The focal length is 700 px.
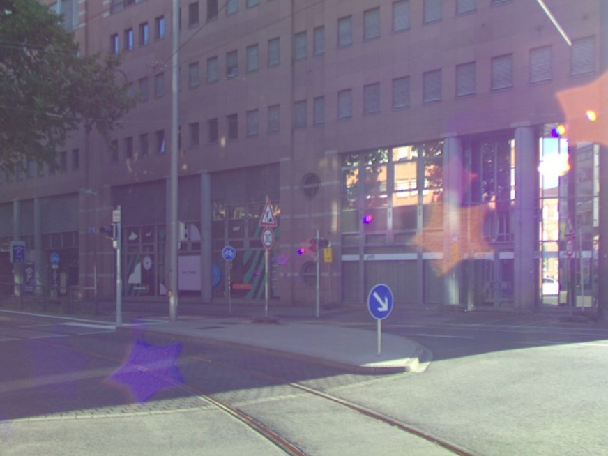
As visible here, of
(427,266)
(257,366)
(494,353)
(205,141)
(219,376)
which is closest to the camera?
(219,376)

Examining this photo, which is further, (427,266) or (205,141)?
(205,141)

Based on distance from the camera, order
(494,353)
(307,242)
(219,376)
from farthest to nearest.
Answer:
(307,242)
(494,353)
(219,376)

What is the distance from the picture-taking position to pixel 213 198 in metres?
36.9

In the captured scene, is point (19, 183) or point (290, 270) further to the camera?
point (19, 183)

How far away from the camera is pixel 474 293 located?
2908 cm

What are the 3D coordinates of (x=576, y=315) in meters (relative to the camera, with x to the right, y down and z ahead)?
(8.41, 2.69, 22.76)

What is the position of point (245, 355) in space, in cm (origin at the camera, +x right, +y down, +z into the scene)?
(-102, 216, 1197)

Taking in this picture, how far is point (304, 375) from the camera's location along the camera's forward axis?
9776mm

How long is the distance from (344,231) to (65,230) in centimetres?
2202

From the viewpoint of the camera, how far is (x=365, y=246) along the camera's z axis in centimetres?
3123

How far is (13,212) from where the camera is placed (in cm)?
4830

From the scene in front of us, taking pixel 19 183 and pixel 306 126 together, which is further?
pixel 19 183

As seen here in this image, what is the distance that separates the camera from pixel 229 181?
36.0 m

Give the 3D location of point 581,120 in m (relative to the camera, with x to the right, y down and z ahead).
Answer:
(10.19, -3.80, 27.68)

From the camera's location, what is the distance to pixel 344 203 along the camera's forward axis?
31.9m

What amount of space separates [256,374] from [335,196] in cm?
2210

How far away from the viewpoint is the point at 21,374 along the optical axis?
9.25 meters

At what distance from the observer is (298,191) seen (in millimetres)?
33173

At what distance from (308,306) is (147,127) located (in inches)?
626

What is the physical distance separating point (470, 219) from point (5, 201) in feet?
115

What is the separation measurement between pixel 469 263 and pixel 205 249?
45.9 feet

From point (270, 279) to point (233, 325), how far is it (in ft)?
56.7
